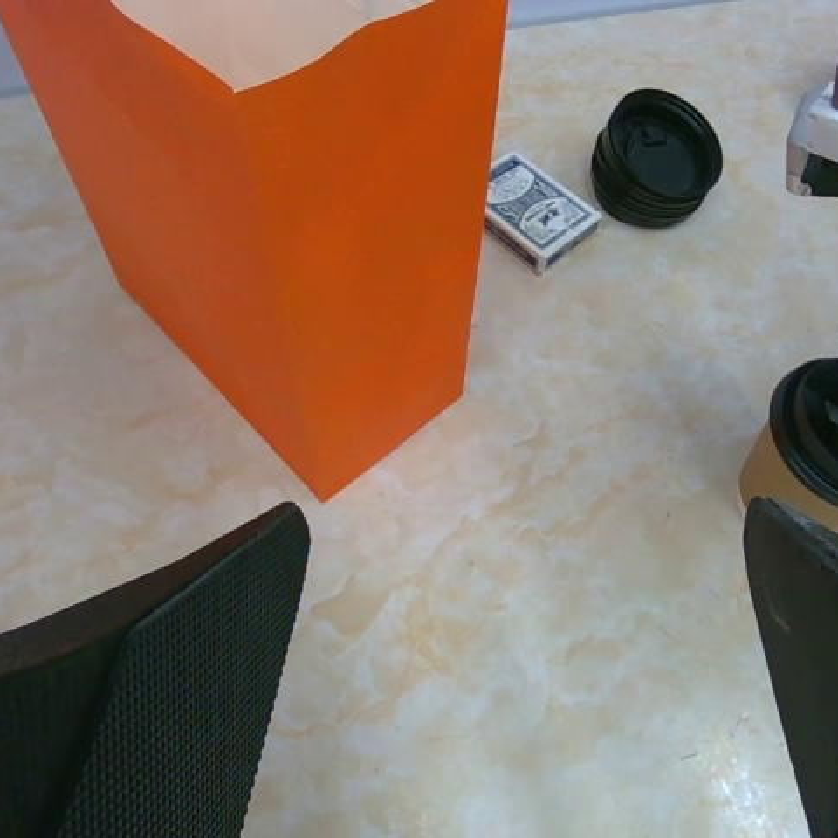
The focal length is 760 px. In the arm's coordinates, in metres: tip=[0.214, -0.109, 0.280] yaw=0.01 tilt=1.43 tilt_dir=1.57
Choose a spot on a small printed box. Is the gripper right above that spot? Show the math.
Small printed box: pixel (542, 219)
Spot straight below the gripper: (461, 744)
Offset right in the picture ≈ 0.037 m
Offset up in the picture ≈ 0.345 m
Picture right, in the arm's axes = (cos(yaw), sin(yaw)) = (cos(0.01), sin(0.01)) = (1.000, 0.010)
Picture up, in the arm's axes = (-sin(yaw), cos(yaw)) = (-0.010, 1.000)
Move = offset right · picture right + offset up · picture up = 0.037 · (1.000, 0.010) + 0.345 · (-0.010, 1.000) = (0.034, 0.345) m
Target = tip + move = (0.214, -0.109) + (0.034, 0.345) = (0.248, 0.236) m
Length of the move = √(0.034² + 0.345²) = 0.347 m
Lined up (within 0.02 m)? 0.347 ≥ 0.02, so no
